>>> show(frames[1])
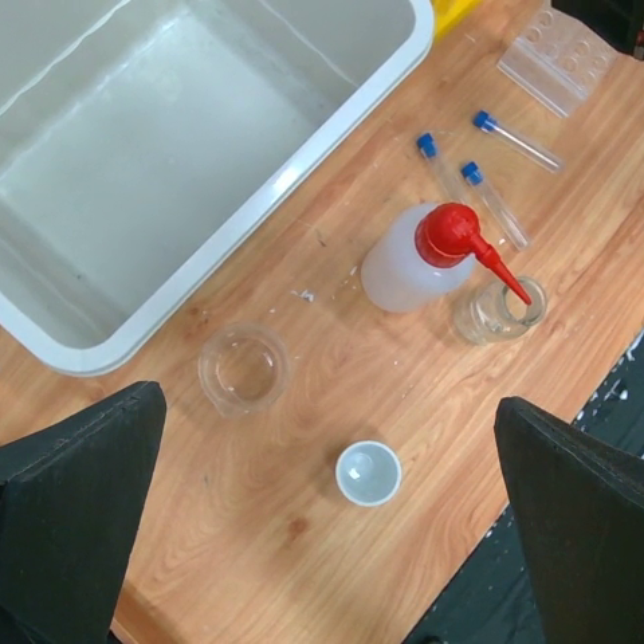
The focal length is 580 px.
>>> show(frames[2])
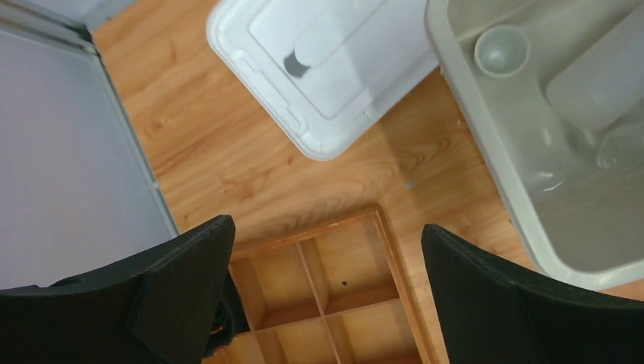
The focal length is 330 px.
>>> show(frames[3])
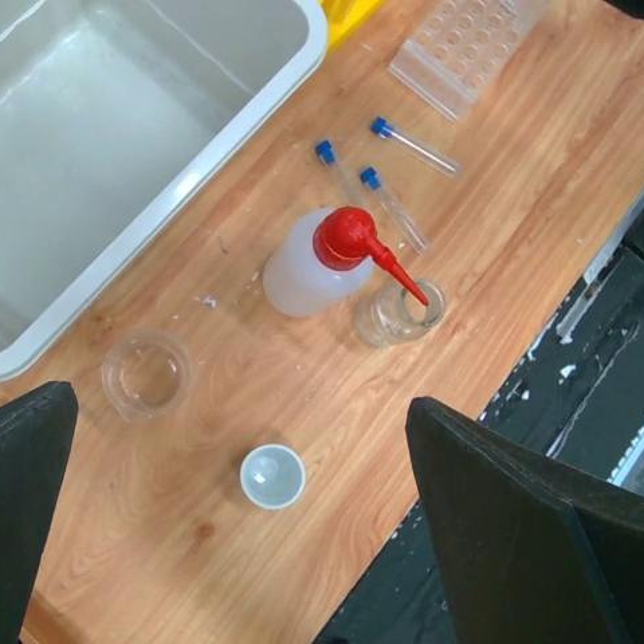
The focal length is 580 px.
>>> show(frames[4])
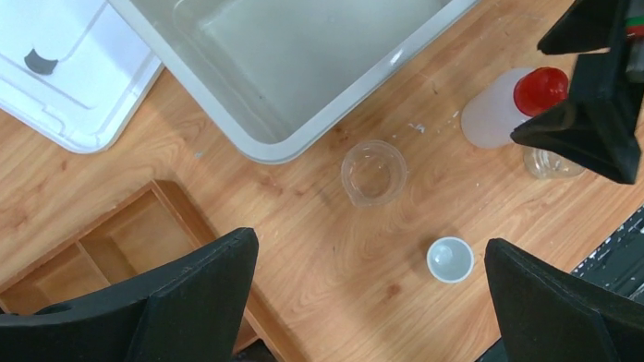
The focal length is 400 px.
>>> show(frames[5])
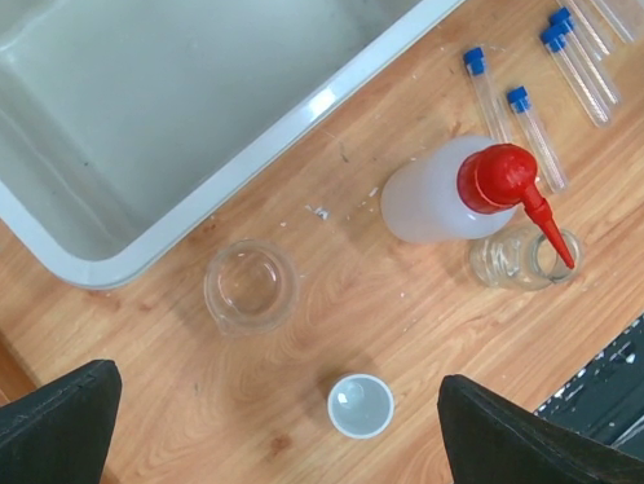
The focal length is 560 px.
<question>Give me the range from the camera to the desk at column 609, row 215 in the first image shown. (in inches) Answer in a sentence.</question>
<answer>The depth is 19.2 inches.</answer>
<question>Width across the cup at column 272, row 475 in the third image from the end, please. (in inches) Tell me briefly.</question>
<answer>1.8 inches, roughly.</answer>
